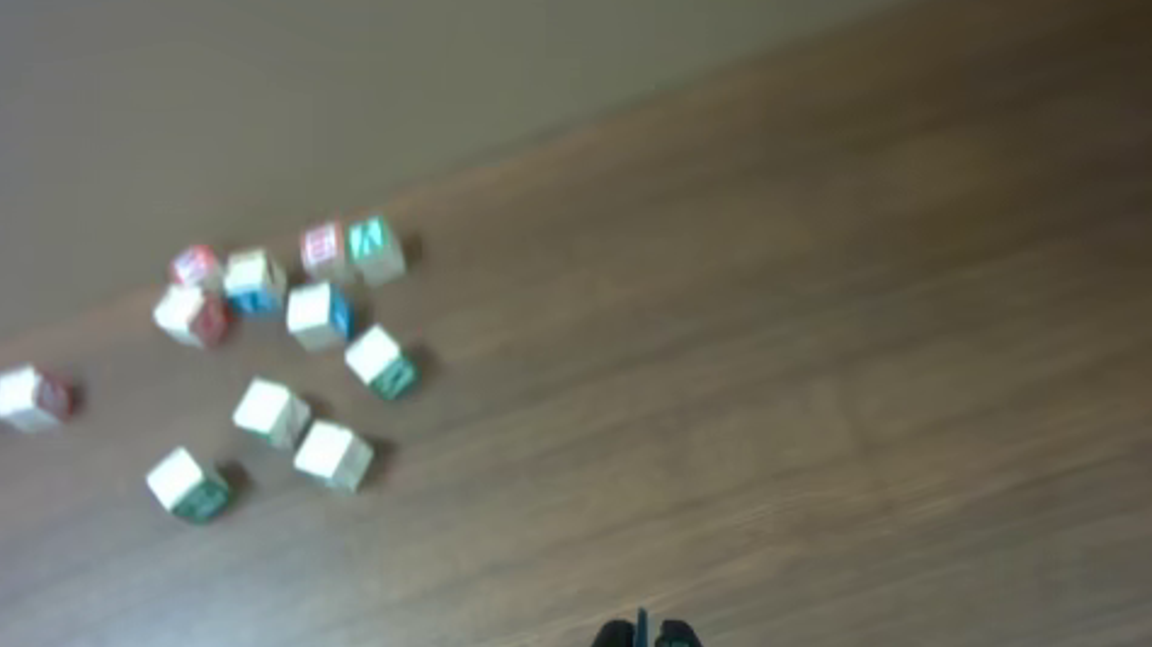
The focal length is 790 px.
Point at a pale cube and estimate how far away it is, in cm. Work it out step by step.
Location: (333, 456)
Opposite edges: (304, 440), (364, 470)
Span in the image = sqrt((364 - 304)^2 + (470 - 440)^2) = 67 px
True span: about 4.1 cm
Distance = focal length * true span / span in the image = 790 * 4.1 / 67 = 48.3 cm
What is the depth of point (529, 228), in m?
0.589
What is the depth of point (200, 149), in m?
0.565
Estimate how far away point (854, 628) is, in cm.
40.8
